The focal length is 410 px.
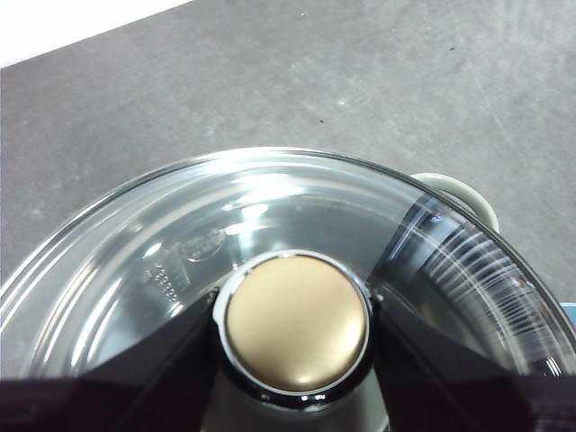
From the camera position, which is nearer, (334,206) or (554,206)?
(334,206)

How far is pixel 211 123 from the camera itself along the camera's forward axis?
1.476 ft

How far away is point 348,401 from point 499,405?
0.193ft

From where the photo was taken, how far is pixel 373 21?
0.57 meters

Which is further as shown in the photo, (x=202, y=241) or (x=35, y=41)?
(x=35, y=41)

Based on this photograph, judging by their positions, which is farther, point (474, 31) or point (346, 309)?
point (474, 31)

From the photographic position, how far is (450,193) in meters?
0.27

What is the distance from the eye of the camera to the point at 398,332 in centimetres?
9.8

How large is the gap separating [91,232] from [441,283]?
0.14m

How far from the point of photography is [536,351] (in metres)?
0.15

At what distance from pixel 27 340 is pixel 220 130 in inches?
12.98

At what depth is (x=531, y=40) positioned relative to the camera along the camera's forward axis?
54.9 cm

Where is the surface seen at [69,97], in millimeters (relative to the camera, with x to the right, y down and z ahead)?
(-256, -136, 468)

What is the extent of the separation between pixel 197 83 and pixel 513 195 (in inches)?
14.49

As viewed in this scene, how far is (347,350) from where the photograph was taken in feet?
0.32

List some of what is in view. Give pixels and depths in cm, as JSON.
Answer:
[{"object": "knob", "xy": [296, 333], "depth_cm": 9.9}]

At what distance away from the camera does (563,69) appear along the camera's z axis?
1.695ft

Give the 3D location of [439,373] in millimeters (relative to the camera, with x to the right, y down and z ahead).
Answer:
(28, 31, 80)
